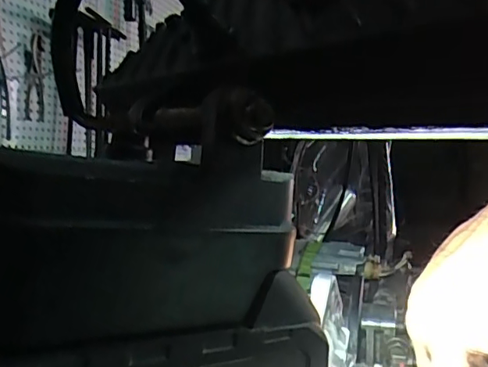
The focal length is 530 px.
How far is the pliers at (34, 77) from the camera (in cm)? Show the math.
Edges: (37, 32), (37, 120)
Physical span across the view: about 15.4 cm
Span in the image = 120 - 32 = 88 px
Distance from the camera = focal length * physical span / span in the image = 530 * 15.4 / 88 = 92.8 cm
